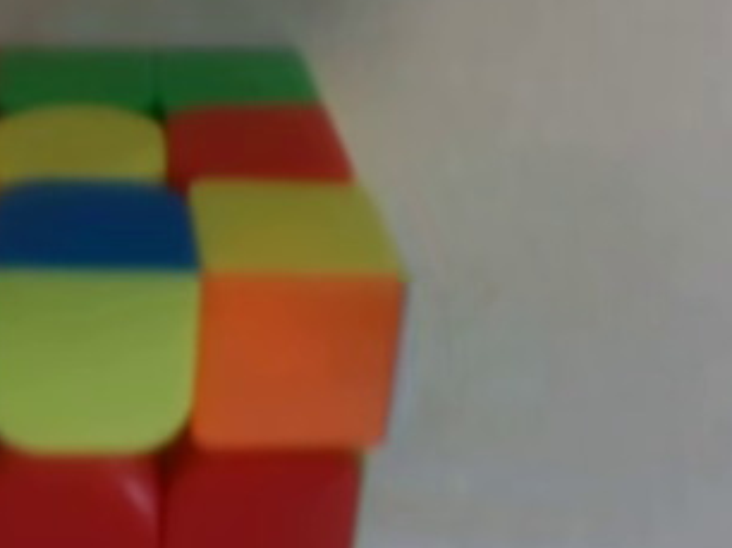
Comparing point (570, 542) and point (89, 302), the smaller distance from the camera belongs to point (89, 302).
The estimated depth of point (242, 144) from the camera is 6.1 inches.
From the lens, point (604, 453) is about 8.4 inches away.
The extra depth of point (84, 82) over point (44, 175) is 0.9 inches.
Along the camera's viewing axis, point (10, 274) is 5.0 inches out.
The direct distance between point (44, 175) and point (242, 144) works out to 0.9 inches.
